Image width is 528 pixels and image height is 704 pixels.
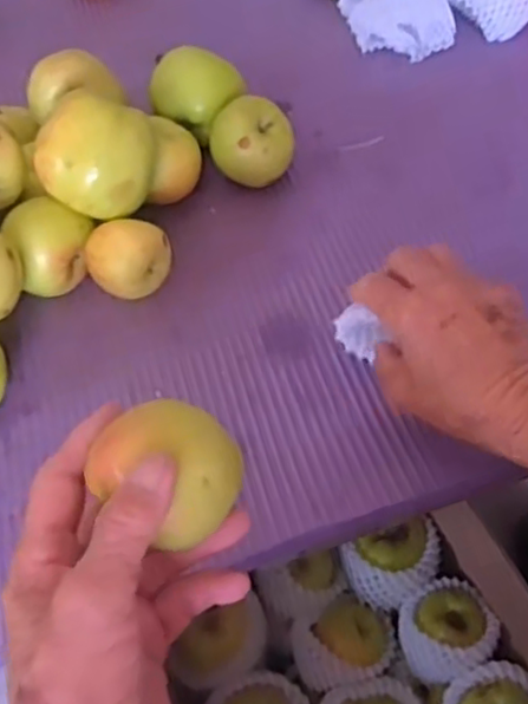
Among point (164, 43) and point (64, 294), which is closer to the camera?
point (64, 294)

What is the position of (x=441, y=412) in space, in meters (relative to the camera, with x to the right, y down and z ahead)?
(0.089, 0.030, 0.376)

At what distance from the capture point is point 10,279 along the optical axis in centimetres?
45.8

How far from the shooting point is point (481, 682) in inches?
23.13

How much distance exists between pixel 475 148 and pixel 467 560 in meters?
0.341

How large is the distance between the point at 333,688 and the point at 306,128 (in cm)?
45.3

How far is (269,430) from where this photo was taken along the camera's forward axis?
1.476 feet

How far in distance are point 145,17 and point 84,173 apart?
35.5 centimetres

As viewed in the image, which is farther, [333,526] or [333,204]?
[333,204]

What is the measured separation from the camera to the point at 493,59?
0.643 meters

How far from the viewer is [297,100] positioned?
0.659 m

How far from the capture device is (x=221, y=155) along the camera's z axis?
0.549m

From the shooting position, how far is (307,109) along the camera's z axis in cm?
64.5

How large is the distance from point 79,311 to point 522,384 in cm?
29.5

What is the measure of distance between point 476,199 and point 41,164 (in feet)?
1.014

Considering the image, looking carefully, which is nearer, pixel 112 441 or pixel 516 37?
pixel 112 441

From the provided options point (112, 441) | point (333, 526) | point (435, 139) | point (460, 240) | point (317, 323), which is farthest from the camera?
point (435, 139)

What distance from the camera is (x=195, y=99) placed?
1.828 feet

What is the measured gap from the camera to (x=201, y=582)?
33.0 centimetres

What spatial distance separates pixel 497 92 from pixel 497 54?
0.052m

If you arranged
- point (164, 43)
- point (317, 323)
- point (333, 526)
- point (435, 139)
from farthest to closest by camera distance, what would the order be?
1. point (164, 43)
2. point (435, 139)
3. point (317, 323)
4. point (333, 526)

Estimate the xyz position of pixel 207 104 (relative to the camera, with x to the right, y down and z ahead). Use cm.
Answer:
(-4.1, -18.4, 55.9)

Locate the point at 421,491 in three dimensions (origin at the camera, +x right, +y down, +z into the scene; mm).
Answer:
(83, 73, 400)
